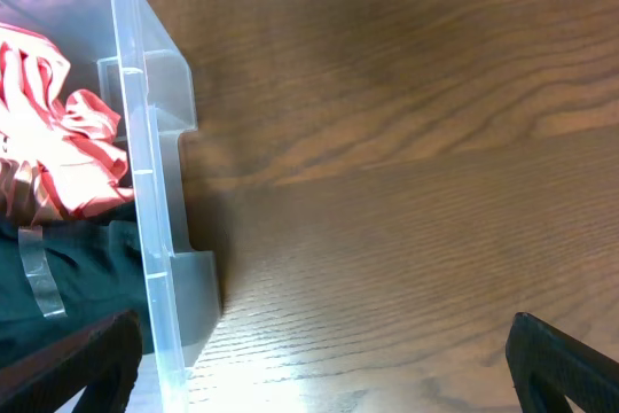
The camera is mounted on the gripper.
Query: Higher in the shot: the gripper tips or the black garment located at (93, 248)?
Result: The black garment located at (93, 248) is higher in the shot.
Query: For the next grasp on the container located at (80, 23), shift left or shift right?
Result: Hmm, left.
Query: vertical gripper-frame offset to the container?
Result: It's 3.2 in up.
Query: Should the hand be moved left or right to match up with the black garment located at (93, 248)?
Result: The answer is left.
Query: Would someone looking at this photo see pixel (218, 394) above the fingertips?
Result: No.
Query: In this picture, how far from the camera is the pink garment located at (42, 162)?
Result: It's 10.0 in away.
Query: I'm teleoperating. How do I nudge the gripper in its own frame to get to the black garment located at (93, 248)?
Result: Move the gripper 5.8 in to the left, 2.0 in down and 5.1 in forward.
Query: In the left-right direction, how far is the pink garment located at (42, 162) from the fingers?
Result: It comes to 7.7 in to the left.
